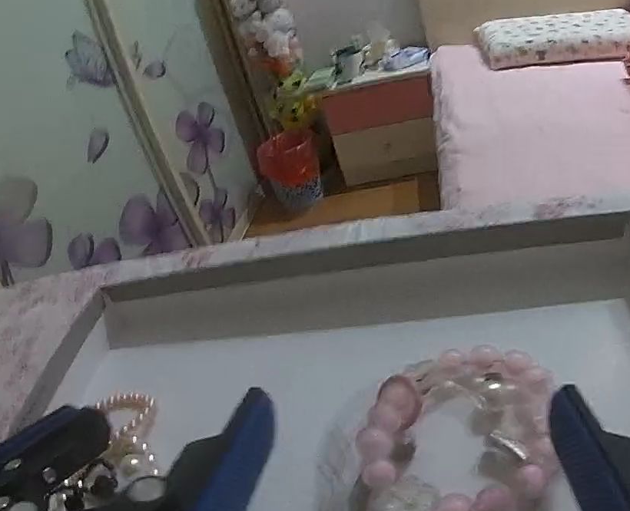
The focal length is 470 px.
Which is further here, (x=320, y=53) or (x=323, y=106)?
(x=320, y=53)

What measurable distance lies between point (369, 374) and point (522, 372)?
71mm

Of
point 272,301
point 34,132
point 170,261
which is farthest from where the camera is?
point 34,132

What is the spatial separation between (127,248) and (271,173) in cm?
77.6

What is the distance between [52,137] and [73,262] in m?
0.338

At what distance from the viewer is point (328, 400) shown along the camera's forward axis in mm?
205

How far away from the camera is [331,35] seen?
6.556 feet

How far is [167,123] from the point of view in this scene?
1.596m

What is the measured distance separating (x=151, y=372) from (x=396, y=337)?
14.7 centimetres

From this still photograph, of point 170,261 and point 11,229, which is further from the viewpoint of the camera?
point 11,229

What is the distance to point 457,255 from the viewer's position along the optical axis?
225 mm

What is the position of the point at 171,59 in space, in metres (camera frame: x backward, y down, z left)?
(-1.635, -0.735, 0.572)

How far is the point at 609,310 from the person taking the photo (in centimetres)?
18.6

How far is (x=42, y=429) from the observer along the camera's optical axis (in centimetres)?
14.8

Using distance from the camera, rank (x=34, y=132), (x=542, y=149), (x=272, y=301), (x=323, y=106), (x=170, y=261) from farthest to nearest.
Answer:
(x=323, y=106), (x=34, y=132), (x=542, y=149), (x=170, y=261), (x=272, y=301)

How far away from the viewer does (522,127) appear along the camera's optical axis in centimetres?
106.8

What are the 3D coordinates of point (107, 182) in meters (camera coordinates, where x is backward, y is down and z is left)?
(-1.322, -0.221, 0.634)

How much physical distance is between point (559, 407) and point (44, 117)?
133.8 cm

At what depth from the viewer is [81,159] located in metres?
1.222

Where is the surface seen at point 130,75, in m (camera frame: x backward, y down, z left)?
(-1.381, -0.577, 0.623)

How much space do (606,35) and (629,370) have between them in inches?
65.11

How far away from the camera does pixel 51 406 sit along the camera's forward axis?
0.793 feet
